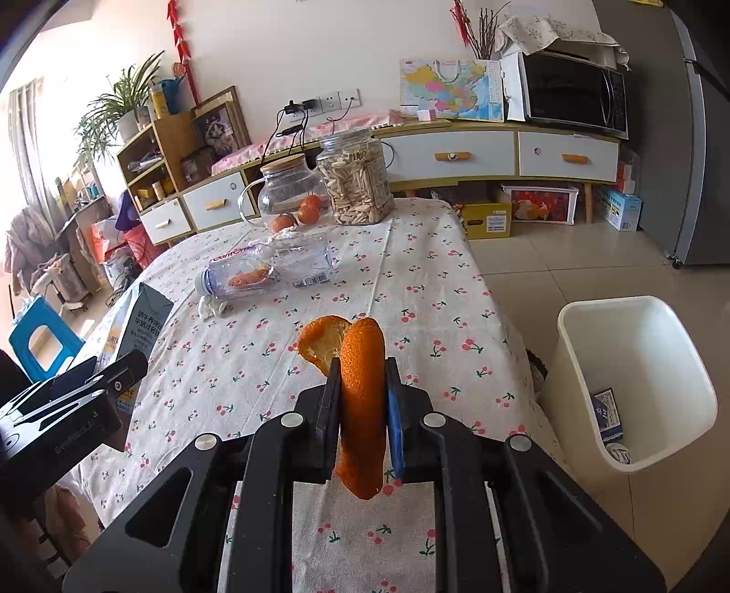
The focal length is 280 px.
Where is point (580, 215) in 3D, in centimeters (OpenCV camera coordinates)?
(92.1, -35.0, 90.4)

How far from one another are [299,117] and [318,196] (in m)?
0.852

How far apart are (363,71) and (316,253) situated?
1075 millimetres

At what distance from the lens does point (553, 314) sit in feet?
1.983

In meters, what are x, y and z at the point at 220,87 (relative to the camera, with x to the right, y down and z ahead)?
(-0.713, -1.035, 0.956)

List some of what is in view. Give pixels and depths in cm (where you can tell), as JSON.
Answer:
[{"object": "tabletop", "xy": [424, 274], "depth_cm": 30.9}, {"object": "pale wall", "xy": [273, 54]}, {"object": "white bin", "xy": [638, 384]}, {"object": "long sideboard", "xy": [456, 150], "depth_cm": 82.6}, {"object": "microwave", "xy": [572, 90]}]

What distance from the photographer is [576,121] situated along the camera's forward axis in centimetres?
60.9

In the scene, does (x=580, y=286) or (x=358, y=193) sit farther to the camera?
(x=580, y=286)

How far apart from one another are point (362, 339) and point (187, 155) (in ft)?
4.835

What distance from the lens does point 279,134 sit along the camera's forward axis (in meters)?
0.941

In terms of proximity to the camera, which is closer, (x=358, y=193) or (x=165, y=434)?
(x=165, y=434)

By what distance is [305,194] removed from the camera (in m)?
0.460

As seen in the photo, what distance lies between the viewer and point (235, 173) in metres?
0.975

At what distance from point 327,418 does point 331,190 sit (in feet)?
1.330

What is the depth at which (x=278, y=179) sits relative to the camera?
0.443 metres

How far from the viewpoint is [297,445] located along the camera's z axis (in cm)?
6.9

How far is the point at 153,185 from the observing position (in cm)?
108.6

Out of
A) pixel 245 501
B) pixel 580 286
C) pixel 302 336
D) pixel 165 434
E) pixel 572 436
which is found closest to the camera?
pixel 245 501
